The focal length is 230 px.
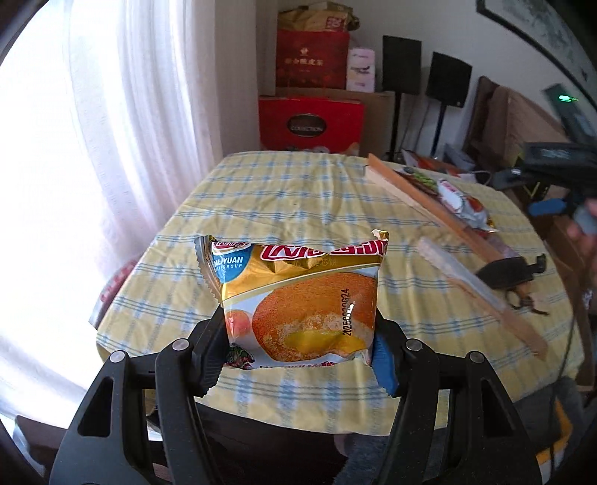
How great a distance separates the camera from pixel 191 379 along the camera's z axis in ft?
0.195

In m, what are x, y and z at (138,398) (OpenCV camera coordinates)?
(-0.056, 0.056, 0.052)

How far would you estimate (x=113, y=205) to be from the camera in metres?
0.331

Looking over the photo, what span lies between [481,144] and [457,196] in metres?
0.942

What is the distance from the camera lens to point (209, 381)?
0.066 meters

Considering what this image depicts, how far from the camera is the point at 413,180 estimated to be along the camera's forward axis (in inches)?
10.86

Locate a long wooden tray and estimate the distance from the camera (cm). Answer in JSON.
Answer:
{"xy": [440, 220], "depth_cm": 24.9}

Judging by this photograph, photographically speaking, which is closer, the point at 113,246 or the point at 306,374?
the point at 306,374

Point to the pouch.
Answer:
(504,272)

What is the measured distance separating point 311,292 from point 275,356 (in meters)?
0.030

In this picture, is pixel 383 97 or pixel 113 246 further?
pixel 383 97

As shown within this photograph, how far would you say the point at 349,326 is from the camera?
0.082 meters

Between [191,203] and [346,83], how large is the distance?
0.646 m

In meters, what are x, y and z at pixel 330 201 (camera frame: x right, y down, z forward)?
(0.042, -0.050, 0.289)

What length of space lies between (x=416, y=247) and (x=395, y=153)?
832 millimetres

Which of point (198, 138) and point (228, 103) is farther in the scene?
point (228, 103)

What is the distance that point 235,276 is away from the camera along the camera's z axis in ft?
0.291

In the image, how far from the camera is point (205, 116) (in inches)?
13.66

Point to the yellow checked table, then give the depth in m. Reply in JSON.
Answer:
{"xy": [284, 202], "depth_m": 0.290}

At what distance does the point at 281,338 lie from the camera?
0.082 m
